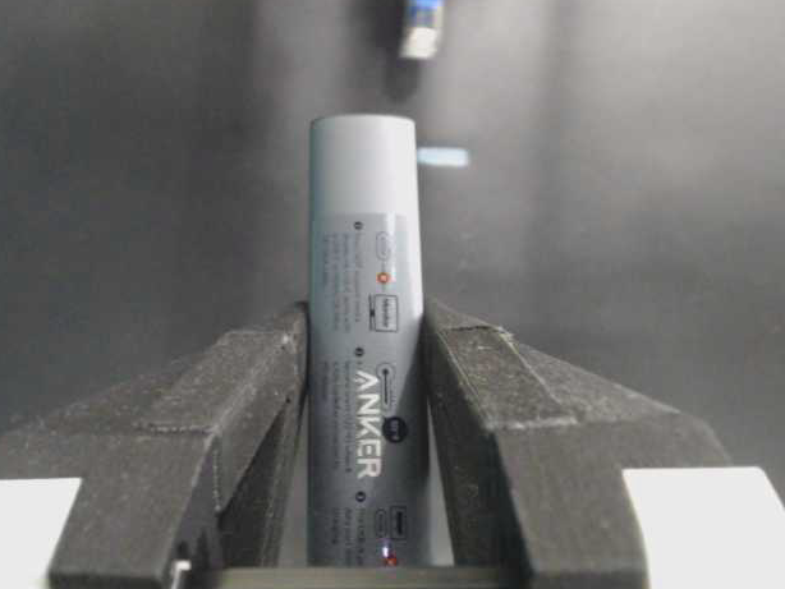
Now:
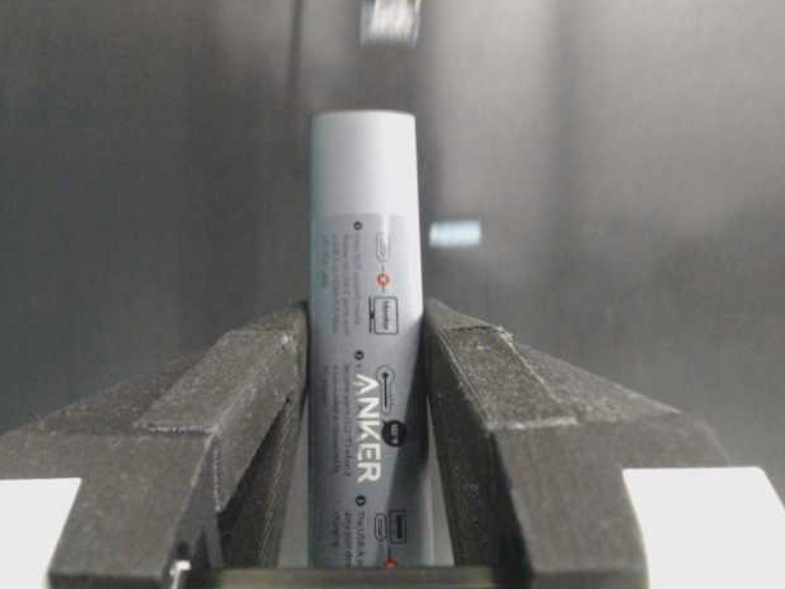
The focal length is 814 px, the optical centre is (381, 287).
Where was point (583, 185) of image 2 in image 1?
[569, 114]
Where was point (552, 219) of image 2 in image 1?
[537, 143]
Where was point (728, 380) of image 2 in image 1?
[689, 314]
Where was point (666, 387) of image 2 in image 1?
[631, 315]
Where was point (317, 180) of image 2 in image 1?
moved
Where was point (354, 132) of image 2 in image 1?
moved
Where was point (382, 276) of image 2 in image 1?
moved
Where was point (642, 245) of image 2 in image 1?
[619, 178]
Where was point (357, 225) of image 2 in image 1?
moved
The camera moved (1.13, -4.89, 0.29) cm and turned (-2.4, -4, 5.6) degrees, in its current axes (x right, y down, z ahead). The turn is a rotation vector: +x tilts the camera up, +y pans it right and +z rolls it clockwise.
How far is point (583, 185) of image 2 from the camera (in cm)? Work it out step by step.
In image 1: (569, 114)
Lens distortion: small
With the camera's turn undone = (569, 114) rotated by (2.4, 4, -5.6) degrees = (612, 54)
Disparity in y = 54 - 185 = -131 px
Pixels from centre = 54 - 287 = -233 px
Depth = (focal length * move down - pixels from centre * move ahead) / disparity = (814 * (-4.89) - (-233) * 0.29) / (-131) = (-3980.46 - (-67.57)) / (-131) = -3912.89 / (-131) = 29.9 cm
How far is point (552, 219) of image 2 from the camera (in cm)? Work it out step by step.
In image 1: (537, 143)
Lens distortion: small
With the camera's turn undone = (537, 143) rotated by (2.4, 4, -5.6) degrees = (581, 87)
Disparity in y = 87 - 219 = -132 px
Pixels from centre = 87 - 287 = -200 px
Depth = (focal length * move down - pixels from centre * move ahead) / disparity = (814 * (-4.89) - (-200) * 0.29) / (-132) = (-3980.46 - (-58)) / (-132) = -3922.46 / (-132) = 29.7 cm
